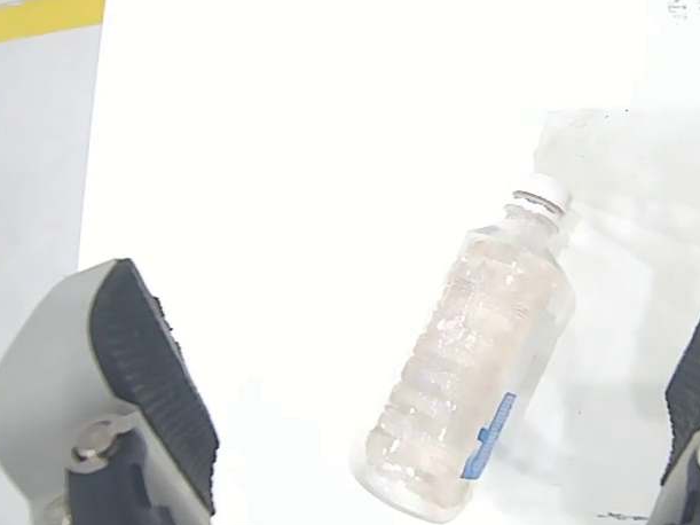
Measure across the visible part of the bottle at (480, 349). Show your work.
True size ~ 18.9 cm
Opposite edges: (402, 509), (562, 185)
Size in pixels = sqrt((562 - 402)**2 + (509 - 185)**2) = 361 px
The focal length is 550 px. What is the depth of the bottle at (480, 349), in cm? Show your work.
Distance = focal length * true size / size in pixels = 550 * 18.9 / 361 = 28.8 cm
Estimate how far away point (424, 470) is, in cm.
25.8
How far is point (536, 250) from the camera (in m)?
0.29
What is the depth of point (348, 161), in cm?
35.0
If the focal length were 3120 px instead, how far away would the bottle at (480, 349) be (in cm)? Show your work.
Distance = focal length * true size / size in pixels = 3120 * 18.9 / 361 = 163.3 cm
